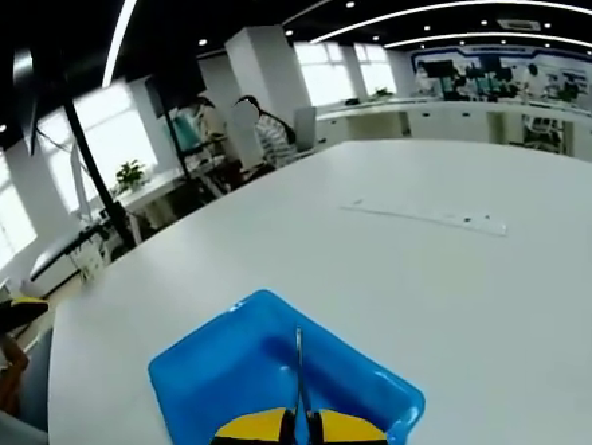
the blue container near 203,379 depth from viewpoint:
0.7 feet.
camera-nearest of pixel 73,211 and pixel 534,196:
Pixel 534,196.
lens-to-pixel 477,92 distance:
12.8 feet.
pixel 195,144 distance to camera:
5.7 feet.
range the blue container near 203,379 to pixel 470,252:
1.0 feet.
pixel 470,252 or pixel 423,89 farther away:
Pixel 423,89.
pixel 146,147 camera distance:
12.3 feet.
